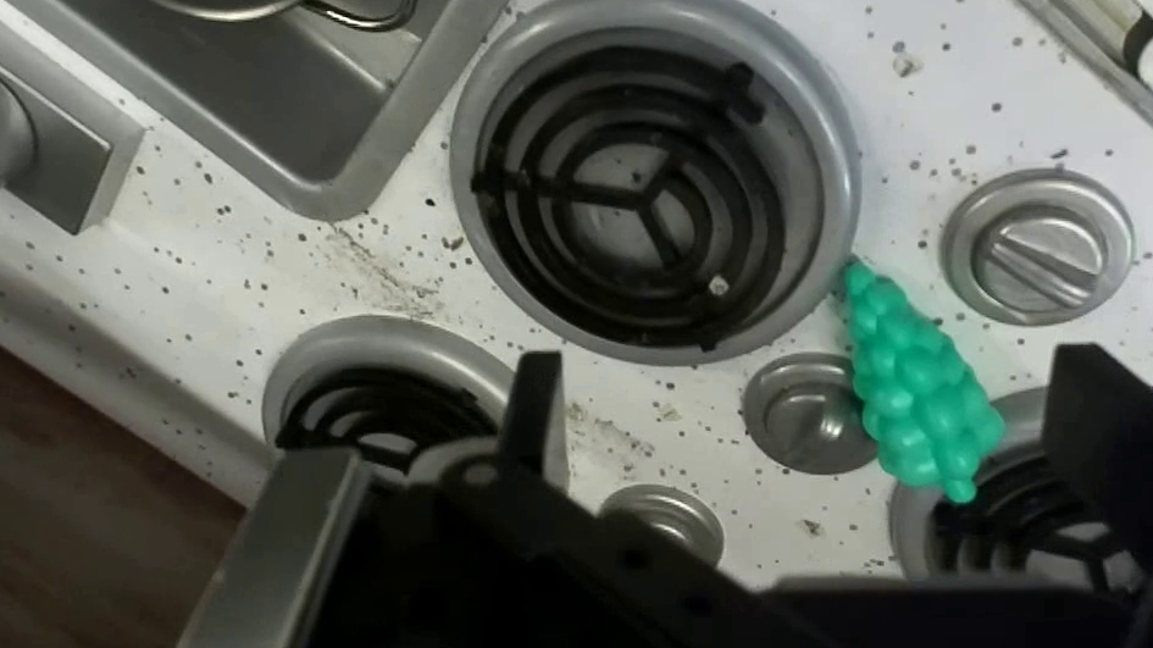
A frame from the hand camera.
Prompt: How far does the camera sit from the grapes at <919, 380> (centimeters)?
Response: 27.1 centimeters

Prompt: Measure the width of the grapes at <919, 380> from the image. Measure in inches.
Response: 1.4 inches

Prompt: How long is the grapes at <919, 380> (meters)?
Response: 0.084 meters

